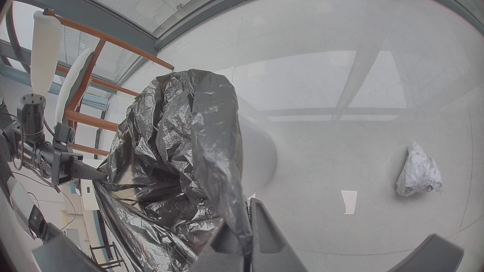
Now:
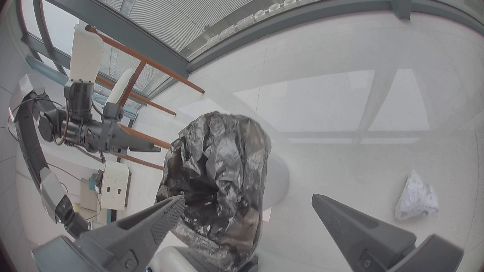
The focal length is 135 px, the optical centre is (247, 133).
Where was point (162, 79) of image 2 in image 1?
[130, 61]
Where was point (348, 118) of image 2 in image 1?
[340, 84]
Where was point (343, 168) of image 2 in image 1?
[337, 140]
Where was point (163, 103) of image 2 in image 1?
[134, 87]
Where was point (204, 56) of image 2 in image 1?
[174, 30]
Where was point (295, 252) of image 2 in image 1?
[289, 238]
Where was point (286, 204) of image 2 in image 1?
[274, 186]
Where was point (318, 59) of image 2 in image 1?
[302, 22]
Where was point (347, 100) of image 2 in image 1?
[338, 65]
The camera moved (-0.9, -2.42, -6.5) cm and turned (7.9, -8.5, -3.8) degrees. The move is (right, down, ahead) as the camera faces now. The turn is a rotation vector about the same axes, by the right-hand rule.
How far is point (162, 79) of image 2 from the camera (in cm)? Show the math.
In image 1: (130, 61)
Lens distortion: too large to triangulate
Depth by eye ≈ 136.3 cm
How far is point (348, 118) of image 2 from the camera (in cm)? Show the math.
In image 1: (340, 84)
Lens distortion: too large to triangulate
Depth by eye ≈ 31.4 cm
